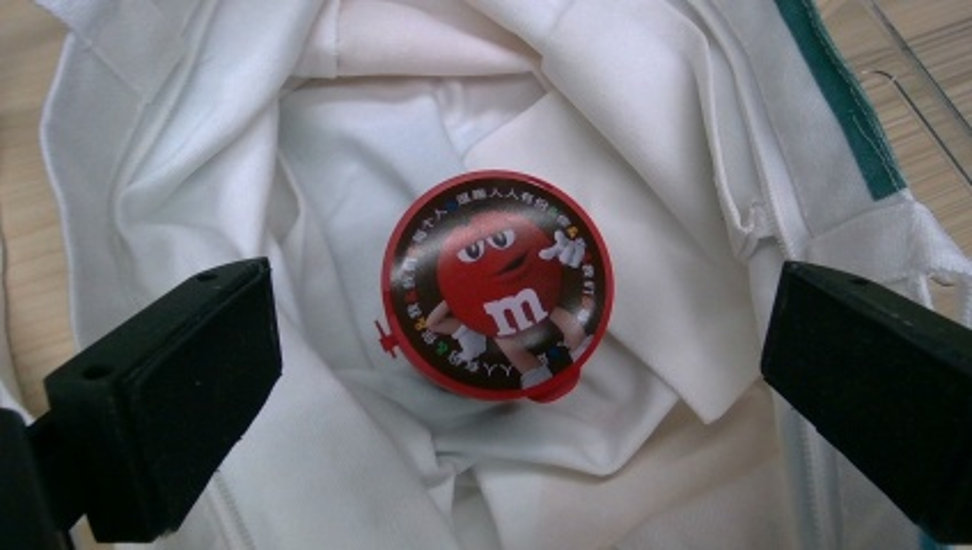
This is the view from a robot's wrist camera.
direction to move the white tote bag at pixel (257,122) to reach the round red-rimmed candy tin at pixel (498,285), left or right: right
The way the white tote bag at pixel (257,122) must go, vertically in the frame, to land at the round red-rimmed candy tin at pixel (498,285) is down.
